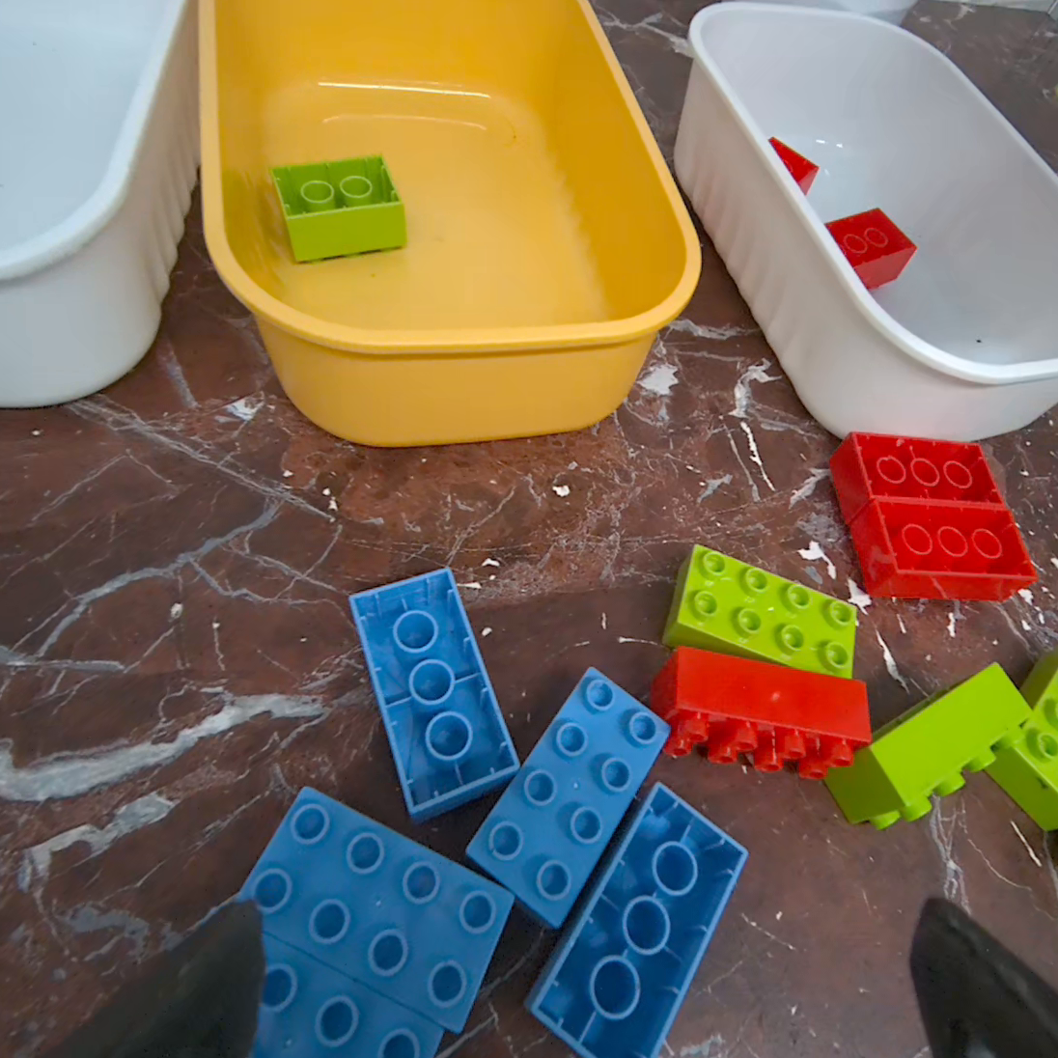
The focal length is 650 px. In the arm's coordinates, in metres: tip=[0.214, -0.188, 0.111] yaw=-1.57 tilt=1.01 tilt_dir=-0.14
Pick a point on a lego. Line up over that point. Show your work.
Lego: pixel (553, 821)
Spot straight below the gripper: (500, 965)
Error right in the picture ~ 0.011 m
Error up in the picture ~ 0.032 m
Picture right, in the arm's axes = (cos(yaw), sin(yaw)) = (cos(-1.57), sin(-1.57)) = (0.001, -1.000)
Picture up, in the arm's axes = (-sin(yaw), cos(yaw)) = (1.000, 0.001)
Move = error right * picture right + error up * picture up = 0.011 * (0.001, -1.000) + 0.032 * (1.000, 0.001) = (0.032, -0.011) m
Goal = tip + move = (0.214, -0.188) + (0.032, -0.011) = (0.246, -0.199) m
Length of the move = sqrt(0.032**2 + (-0.011)**2) = 0.034 m
Lined up already (within 0.02 m)? 0.034 >= 0.02, so no
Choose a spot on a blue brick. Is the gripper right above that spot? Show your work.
Blue brick: pixel (624, 962)
Spot straight below the gripper: (500, 965)
Error right in the picture ~ 0.030 m
Error up in the picture ~ 0.000 m
Picture right, in the arm's axes = (cos(yaw), sin(yaw)) = (cos(-1.57), sin(-1.57)) = (0.001, -1.000)
Picture up, in the arm's axes = (-sin(yaw), cos(yaw)) = (1.000, 0.001)
Move = error right * picture right + error up * picture up = 0.030 * (0.001, -1.000) + 0.000 * (1.000, 0.001) = (0.000, -0.030) m
Goal = tip + move = (0.214, -0.188) + (0.000, -0.030) = (0.214, -0.218) m
Length of the move = sqrt(0.000**2 + (-0.030)**2) = 0.030 m
Lined up (within 0.02 m)? 0.030 >= 0.02, so no
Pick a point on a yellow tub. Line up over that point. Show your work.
Yellow tub: pixel (476, 335)
Spot straight below the gripper: (500, 965)
Error right in the picture ~ -0.023 m
Error up in the picture ~ 0.154 m
Picture right, in the arm's axes = (cos(yaw), sin(yaw)) = (cos(-1.57), sin(-1.57)) = (0.001, -1.000)
Picture up, in the arm's axes = (-sin(yaw), cos(yaw)) = (1.000, 0.001)
Move = error right * picture right + error up * picture up = -0.023 * (0.001, -1.000) + 0.154 * (1.000, 0.001) = (0.154, 0.023) m
Goal = tip + move = (0.214, -0.188) + (0.154, 0.023) = (0.368, -0.165) m
Length of the move = sqrt(0.154**2 + 0.023**2) = 0.156 m
Lined up already (within 0.02 m)? 0.156 >= 0.02, so no
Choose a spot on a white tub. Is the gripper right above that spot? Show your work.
White tub: pixel (1016, 306)
Spot straight below the gripper: (500, 965)
Error right in the picture ~ 0.254 m
Error up in the picture ~ 0.280 m
Picture right, in the arm's axes = (cos(yaw), sin(yaw)) = (cos(-1.57), sin(-1.57)) = (0.001, -1.000)
Picture up, in the arm's axes = (-sin(yaw), cos(yaw)) = (1.000, 0.001)
Move = error right * picture right + error up * picture up = 0.254 * (0.001, -1.000) + 0.280 * (1.000, 0.001) = (0.280, -0.254) m
Goal = tip + move = (0.214, -0.188) + (0.280, -0.254) = (0.494, -0.442) m
Length of the move = sqrt(0.280**2 + (-0.254)**2) = 0.378 m
Lined up (within 0.02 m)? 0.378 >= 0.02, so no
